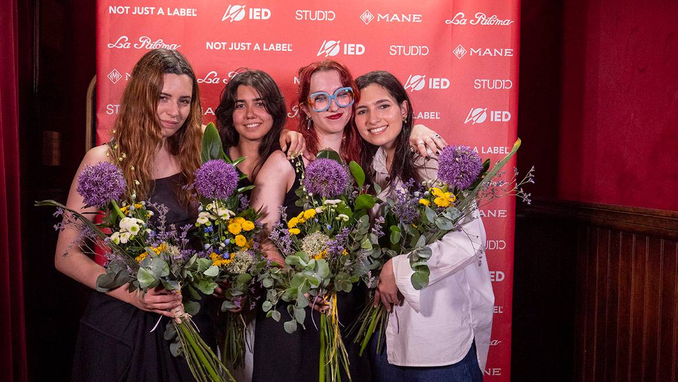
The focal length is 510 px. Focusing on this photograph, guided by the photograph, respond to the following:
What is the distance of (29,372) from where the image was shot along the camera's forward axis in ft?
9.48

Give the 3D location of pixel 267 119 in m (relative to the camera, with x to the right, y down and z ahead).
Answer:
(-0.31, -0.31, 2.25)

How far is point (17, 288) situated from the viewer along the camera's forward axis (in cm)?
251

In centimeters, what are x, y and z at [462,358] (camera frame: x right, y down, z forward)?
(44, 60, 183)

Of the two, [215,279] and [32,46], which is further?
[32,46]

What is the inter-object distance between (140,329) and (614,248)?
2265 mm

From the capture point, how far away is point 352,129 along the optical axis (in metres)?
2.28

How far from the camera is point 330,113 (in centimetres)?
221

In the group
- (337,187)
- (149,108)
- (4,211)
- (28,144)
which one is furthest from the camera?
(28,144)

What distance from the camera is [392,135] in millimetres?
2217

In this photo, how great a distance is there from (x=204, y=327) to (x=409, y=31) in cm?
158

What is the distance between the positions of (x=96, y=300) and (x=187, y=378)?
0.41 metres

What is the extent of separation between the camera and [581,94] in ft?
9.71

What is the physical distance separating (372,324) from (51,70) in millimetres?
2576

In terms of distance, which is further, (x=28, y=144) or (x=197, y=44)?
(x=28, y=144)

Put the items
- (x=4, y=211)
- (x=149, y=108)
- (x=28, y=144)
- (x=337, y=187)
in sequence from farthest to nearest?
(x=28, y=144), (x=4, y=211), (x=149, y=108), (x=337, y=187)

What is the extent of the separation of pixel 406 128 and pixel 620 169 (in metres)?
1.19

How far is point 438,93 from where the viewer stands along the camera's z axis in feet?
7.91

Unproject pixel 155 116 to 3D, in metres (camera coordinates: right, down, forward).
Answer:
(-0.70, -0.28, 1.94)

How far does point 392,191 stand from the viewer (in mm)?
1981

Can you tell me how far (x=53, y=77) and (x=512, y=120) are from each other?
269 cm

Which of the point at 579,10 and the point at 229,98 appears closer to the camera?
the point at 229,98

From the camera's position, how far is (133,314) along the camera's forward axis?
1.70 metres
